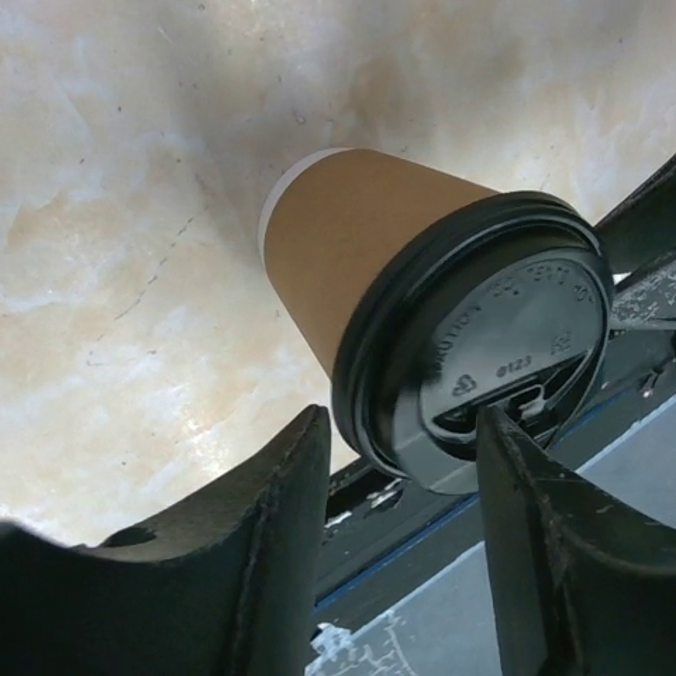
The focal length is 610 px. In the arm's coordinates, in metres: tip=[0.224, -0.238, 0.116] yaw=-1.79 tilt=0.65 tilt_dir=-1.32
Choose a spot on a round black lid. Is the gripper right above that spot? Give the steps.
Round black lid: pixel (476, 330)
Spot straight below the gripper: (401, 417)
Error right in the image ≈ 0.020 m
Error up in the image ≈ 0.019 m
Image right, in the arm's axes = (cos(yaw), sin(yaw)) = (cos(-1.79), sin(-1.79)) = (-0.217, -0.976)
Image up, in the arm's axes = (-sin(yaw), cos(yaw)) = (0.976, -0.217)
Move = error right × image right + error up × image up = 0.020 × (-0.217, -0.976) + 0.019 × (0.976, -0.217) = (0.014, -0.024) m
Goal = tip + move = (0.224, -0.238) + (0.014, -0.024) = (0.238, -0.262) m
Length of the move = √(0.014² + (-0.024)²) = 0.028 m
Lined up (within 0.02 m)? 0.028 ≥ 0.02, so no
